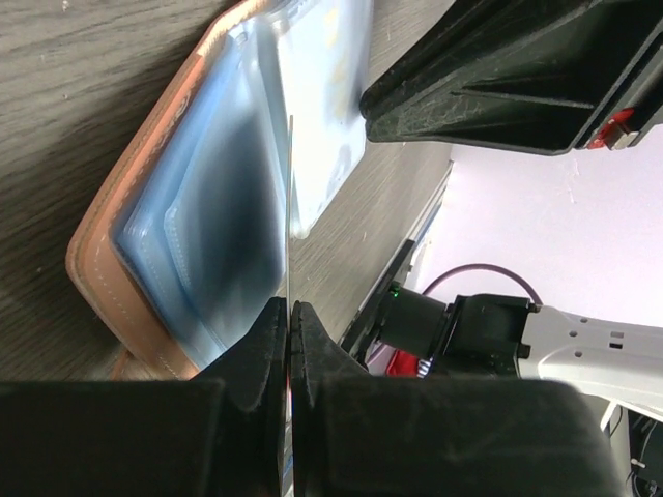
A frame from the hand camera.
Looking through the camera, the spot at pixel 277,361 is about 89 millimetres away.
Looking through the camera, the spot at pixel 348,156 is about 195 millimetres away.
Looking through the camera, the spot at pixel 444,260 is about 789 millimetres away.
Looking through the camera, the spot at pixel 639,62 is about 150 millimetres away.
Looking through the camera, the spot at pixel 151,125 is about 94 millimetres away.
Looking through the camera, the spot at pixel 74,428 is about 30 millimetres away.
